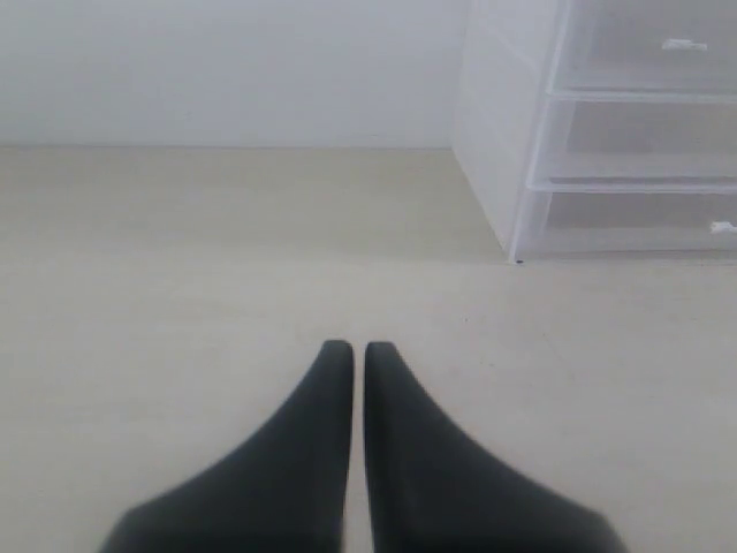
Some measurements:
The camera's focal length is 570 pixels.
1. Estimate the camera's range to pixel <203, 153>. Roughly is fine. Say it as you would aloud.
Sixty-six centimetres
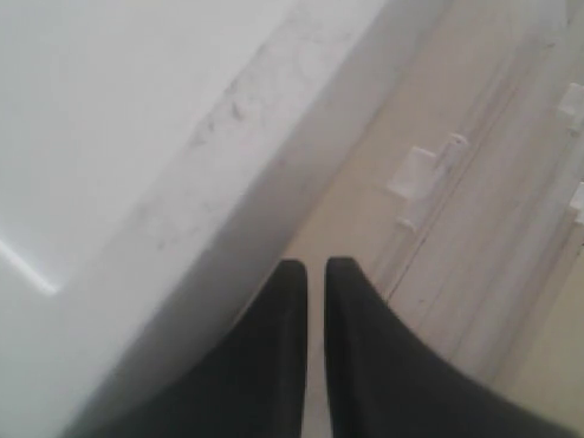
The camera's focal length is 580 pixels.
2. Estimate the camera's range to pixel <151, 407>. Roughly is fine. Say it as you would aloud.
Seven centimetres
